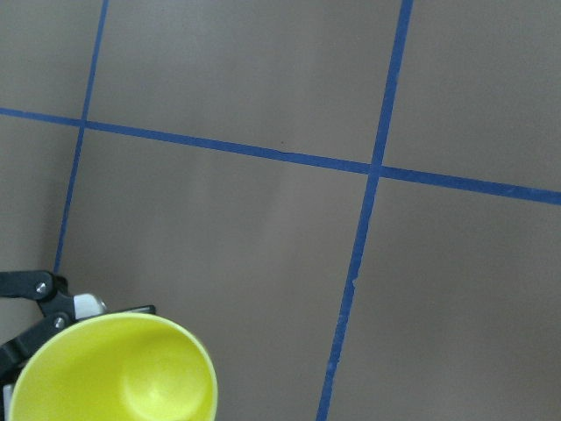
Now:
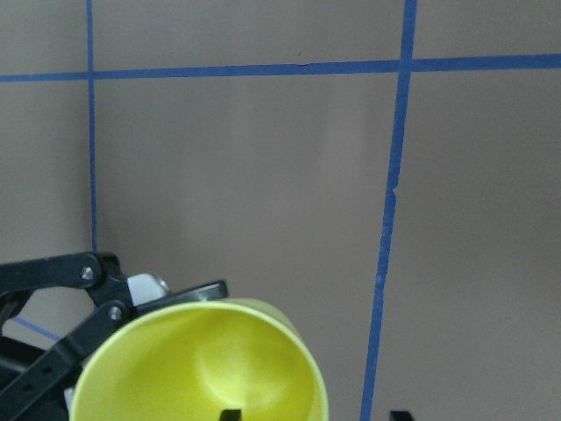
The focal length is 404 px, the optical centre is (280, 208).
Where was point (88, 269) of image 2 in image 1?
moved
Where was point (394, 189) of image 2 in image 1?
[354, 281]
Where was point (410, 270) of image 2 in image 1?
[360, 361]
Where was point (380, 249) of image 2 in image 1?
[335, 336]
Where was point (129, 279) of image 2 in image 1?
moved
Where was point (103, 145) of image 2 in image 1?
[82, 191]
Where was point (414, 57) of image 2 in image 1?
[383, 164]
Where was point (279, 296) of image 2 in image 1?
[231, 368]
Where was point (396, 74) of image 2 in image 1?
[366, 176]
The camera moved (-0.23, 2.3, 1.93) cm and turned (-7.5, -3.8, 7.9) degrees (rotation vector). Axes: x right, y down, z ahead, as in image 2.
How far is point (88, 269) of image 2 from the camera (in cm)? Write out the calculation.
Same point in image 1: it moved, so can't triangulate
Depth ≈ 18.7 cm
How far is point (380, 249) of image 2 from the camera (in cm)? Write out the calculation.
Same point in image 1: (335, 336)
Lens distortion: small
Without the rotation = (335, 336) rotated by (7.5, 3.8, -7.9) degrees = (374, 271)
Parallax in y = 271 - 249 = 22 px
Pixels from centre = 271 - 208 = 63 px
Depth = (focal length * move down - pixels from centre * move ahead) / parallax = (404 * 2.3 - 63 * 1.93) / 22 = (929.2 - 121.59) / 22 = 807.61 / 22 = 36.7 cm
